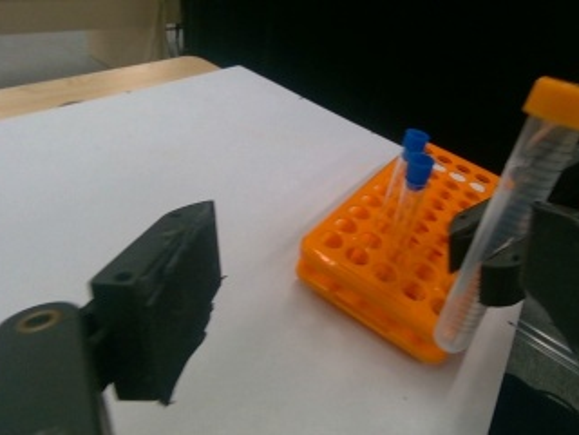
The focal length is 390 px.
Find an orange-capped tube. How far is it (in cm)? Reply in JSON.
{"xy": [563, 106], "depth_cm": 11.5}
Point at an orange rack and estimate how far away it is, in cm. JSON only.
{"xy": [388, 294], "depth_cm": 25.6}
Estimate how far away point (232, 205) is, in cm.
36.4
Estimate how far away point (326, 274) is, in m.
0.275
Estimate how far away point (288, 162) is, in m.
0.441
